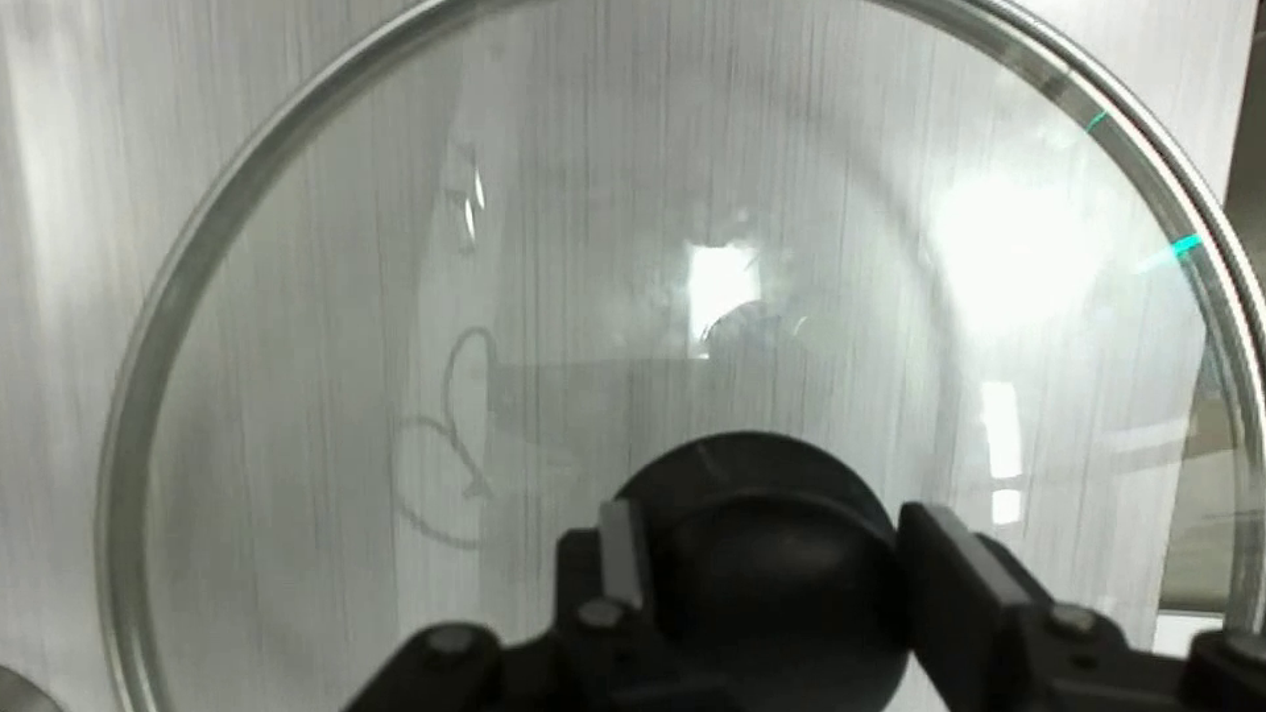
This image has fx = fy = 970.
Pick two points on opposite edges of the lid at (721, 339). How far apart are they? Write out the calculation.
Physical size ≈ 24.1 cm
Endpoints: (105, 469), (1229, 233)
Size in the image = √((1229 - 105)² + (469 - 233)²) = 1149 px
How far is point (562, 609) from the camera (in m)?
0.132
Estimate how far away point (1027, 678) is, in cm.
11.8
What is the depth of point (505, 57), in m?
0.308
